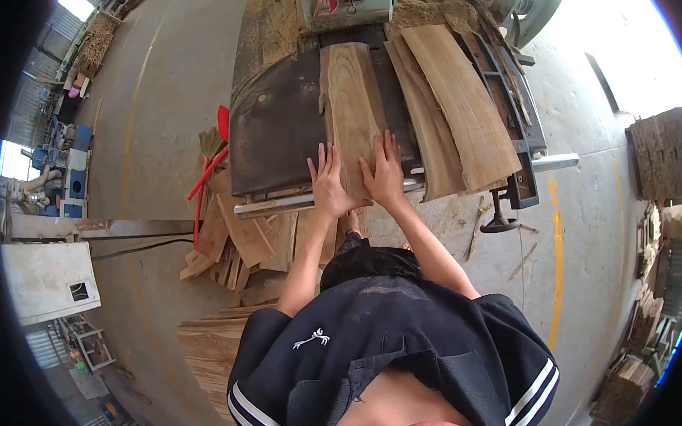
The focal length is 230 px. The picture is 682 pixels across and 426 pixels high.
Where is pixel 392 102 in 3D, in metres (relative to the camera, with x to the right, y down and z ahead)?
(0.134, -0.293, 0.550)

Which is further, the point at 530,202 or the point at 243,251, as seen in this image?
the point at 243,251

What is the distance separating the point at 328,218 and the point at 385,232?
3.175 ft

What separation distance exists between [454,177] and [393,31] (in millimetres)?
517

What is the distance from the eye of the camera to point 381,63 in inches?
22.32

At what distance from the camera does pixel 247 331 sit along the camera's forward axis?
312mm

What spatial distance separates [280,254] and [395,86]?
1130 mm

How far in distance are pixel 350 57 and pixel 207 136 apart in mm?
1521

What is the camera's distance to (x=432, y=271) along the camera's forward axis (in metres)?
0.427

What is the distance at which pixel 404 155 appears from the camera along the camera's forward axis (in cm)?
56.3

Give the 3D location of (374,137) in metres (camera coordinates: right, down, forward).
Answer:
(0.080, -0.184, 0.538)

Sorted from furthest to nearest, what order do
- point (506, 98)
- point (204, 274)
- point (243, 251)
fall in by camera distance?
1. point (204, 274)
2. point (243, 251)
3. point (506, 98)

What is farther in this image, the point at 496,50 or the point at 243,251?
the point at 243,251

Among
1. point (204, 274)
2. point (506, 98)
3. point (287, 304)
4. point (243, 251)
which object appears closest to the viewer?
point (287, 304)

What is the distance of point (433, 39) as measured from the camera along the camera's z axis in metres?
0.459

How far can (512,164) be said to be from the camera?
0.437 m

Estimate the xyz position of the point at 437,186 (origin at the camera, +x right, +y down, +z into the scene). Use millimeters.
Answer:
(224, -59, 500)

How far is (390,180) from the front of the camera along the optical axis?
48.9cm

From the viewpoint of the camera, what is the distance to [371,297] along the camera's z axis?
0.356 metres

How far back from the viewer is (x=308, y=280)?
466 millimetres

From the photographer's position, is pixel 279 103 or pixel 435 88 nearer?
pixel 435 88

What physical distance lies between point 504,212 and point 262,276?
1746 mm

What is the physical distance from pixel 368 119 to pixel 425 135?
149mm
